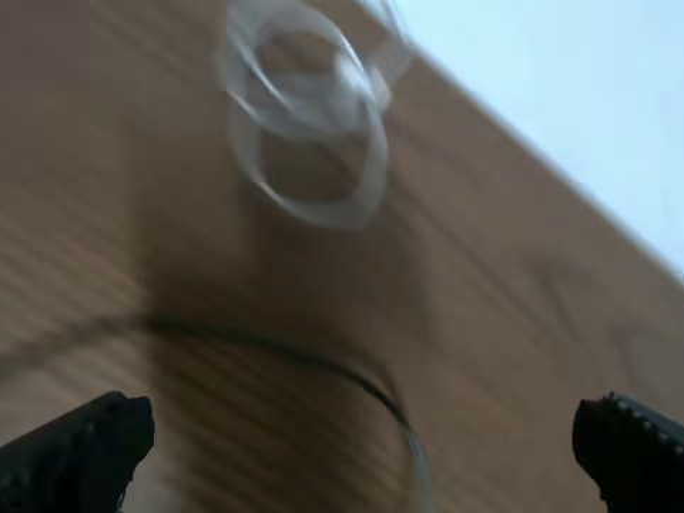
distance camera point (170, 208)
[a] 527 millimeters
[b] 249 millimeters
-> [b]
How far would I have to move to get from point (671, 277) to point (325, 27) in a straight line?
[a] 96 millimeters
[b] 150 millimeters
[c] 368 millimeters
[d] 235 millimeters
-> [c]
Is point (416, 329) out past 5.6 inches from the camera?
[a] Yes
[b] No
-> [a]
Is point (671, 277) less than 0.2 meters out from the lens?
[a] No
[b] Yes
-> [a]
